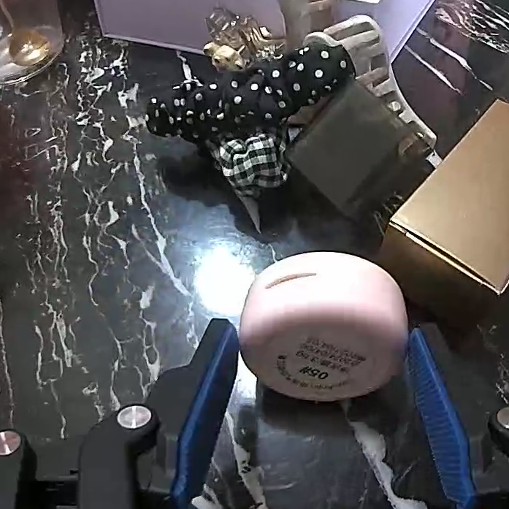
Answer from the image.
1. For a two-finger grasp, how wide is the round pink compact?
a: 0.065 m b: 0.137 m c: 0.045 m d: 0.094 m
c: 0.045 m
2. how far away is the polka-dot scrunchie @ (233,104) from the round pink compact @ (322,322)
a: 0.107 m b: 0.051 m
a: 0.107 m
